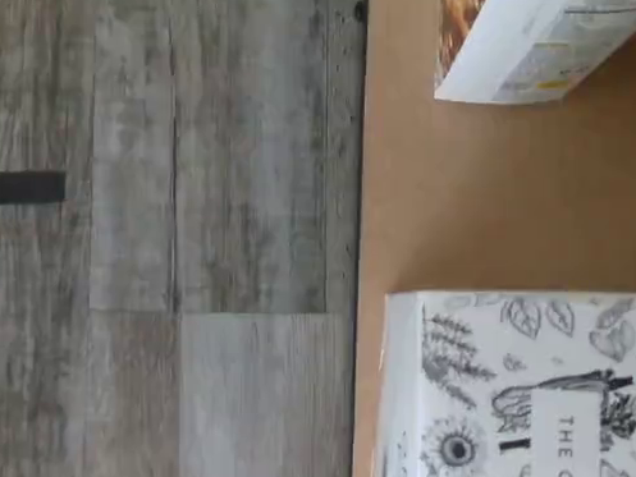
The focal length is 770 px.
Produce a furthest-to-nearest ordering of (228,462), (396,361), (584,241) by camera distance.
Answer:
1. (228,462)
2. (584,241)
3. (396,361)

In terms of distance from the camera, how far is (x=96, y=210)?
1.441 feet

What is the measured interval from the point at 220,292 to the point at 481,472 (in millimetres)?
280

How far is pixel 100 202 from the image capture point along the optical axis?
1.442ft

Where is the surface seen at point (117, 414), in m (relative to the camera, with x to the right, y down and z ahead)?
(-0.113, 0.099, 0.429)

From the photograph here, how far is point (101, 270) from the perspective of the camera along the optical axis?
0.436 meters

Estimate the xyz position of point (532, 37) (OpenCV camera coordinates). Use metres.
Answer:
(0.072, -0.067, 0.268)

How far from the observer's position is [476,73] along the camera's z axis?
1.035 feet

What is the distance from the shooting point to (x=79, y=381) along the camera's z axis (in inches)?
16.96

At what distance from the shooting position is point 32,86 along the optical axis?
1.468ft

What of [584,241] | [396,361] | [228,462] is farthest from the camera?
[228,462]

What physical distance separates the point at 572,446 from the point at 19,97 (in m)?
0.382

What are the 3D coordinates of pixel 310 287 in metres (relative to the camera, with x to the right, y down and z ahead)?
(-0.004, 0.027, 0.433)

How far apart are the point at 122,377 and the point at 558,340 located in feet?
1.020

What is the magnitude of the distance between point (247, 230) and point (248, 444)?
0.394 ft

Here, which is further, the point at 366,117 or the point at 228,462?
the point at 228,462

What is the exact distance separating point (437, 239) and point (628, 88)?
0.110m

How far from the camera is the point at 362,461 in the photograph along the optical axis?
34.8 cm

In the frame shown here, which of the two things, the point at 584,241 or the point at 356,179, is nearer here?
the point at 584,241

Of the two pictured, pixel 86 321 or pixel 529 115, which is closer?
pixel 529 115

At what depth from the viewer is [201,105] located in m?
0.443

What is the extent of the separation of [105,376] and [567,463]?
1.039ft

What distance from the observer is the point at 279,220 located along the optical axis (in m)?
0.436
